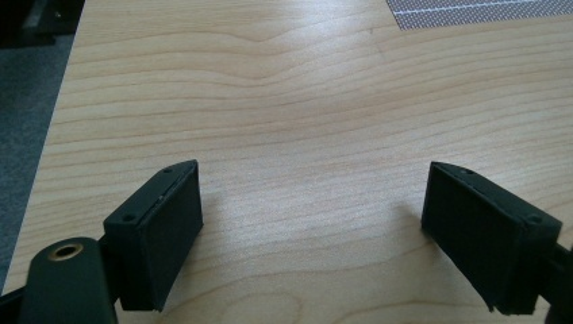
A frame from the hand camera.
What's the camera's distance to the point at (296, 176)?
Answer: 11.2 cm
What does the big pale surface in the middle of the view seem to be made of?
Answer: It seems to be made of wood or a wood-look laminate.
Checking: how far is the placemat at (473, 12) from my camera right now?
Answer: 15.6 cm
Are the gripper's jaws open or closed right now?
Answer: Open
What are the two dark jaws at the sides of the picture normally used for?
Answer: Gripping and holding objects
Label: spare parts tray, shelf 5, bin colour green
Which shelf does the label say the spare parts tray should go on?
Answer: Shelf 5
